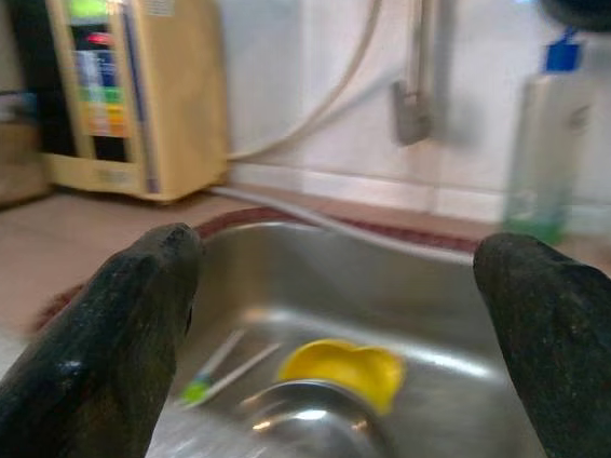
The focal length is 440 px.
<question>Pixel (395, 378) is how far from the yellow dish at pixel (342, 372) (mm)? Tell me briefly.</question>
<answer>Somewhere around 53 millimetres.</answer>
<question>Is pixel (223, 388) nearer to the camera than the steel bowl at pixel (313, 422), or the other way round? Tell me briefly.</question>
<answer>The steel bowl at pixel (313, 422) is closer to the camera.</answer>
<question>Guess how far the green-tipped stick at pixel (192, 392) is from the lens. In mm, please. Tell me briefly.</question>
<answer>I'd estimate 477 millimetres.</answer>
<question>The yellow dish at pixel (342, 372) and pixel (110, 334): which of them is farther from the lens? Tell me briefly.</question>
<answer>The yellow dish at pixel (342, 372) is deeper.</answer>
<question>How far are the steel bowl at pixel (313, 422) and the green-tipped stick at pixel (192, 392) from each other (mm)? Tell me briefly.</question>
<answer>About 152 millimetres, straight-line.</answer>
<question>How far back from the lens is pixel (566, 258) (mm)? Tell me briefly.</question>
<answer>Looks like 80 millimetres.</answer>
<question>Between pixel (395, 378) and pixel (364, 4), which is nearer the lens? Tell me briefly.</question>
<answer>Pixel (395, 378) is closer to the camera.</answer>
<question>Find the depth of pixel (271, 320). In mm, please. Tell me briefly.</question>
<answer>Around 566 millimetres.</answer>
